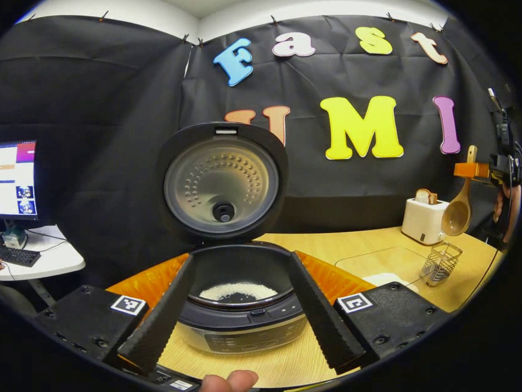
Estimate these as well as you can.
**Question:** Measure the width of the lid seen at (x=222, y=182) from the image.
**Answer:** 21.6 cm

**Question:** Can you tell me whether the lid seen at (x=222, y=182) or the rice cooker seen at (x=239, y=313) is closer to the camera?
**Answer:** the rice cooker

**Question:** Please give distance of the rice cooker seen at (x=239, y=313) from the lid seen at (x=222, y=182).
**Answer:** 22.2 cm

